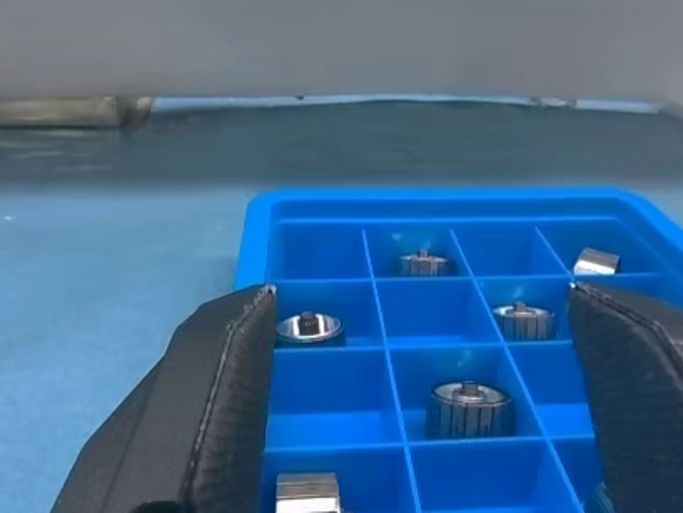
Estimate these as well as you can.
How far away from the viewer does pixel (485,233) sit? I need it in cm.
Roughly 37.6 cm
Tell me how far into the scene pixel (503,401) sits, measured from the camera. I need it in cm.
Roughly 26.1 cm
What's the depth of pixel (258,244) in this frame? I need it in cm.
Roughly 33.1 cm
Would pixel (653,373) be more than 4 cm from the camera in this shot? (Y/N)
Y
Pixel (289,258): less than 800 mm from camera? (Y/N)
Y
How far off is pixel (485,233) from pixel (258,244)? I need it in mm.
Roughly 132 mm
